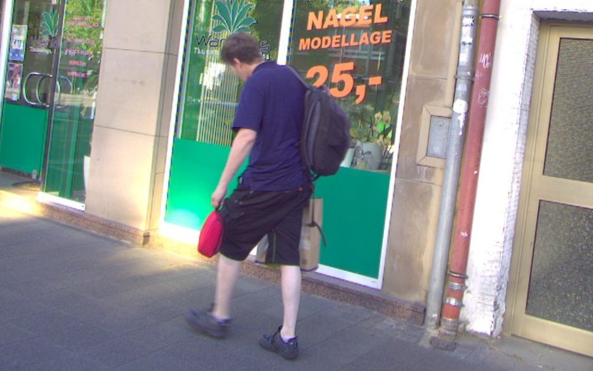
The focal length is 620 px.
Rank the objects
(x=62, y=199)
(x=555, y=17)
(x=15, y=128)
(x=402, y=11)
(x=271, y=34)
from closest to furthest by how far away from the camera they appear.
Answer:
(x=555, y=17) → (x=62, y=199) → (x=15, y=128) → (x=402, y=11) → (x=271, y=34)

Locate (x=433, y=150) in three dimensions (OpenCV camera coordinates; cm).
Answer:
(98, -24, 431)

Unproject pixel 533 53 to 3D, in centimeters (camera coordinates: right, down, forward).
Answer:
(164, -88, 407)

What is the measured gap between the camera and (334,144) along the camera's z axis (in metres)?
3.50

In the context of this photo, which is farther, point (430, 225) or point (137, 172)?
point (137, 172)

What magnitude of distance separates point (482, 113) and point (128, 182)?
3.38m

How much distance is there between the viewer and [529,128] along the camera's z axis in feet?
13.9

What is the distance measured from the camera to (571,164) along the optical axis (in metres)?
4.10

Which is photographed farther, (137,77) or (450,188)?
(137,77)

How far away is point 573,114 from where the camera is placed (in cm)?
407

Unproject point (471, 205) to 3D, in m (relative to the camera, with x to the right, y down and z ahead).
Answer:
(1.19, 0.13, 4.12)

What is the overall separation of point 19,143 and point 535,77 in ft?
20.8

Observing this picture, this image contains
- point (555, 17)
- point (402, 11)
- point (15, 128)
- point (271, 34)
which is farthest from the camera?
point (271, 34)

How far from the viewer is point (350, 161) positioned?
3607mm

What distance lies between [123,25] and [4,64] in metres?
2.95

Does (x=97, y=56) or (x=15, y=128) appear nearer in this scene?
(x=97, y=56)

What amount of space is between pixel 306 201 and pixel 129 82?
2.99 metres

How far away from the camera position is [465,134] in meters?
4.17

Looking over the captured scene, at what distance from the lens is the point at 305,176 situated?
3559 millimetres

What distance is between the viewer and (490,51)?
398 centimetres

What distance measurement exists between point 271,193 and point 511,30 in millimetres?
2016

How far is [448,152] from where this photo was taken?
4244mm

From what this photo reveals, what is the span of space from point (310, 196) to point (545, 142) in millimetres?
1799
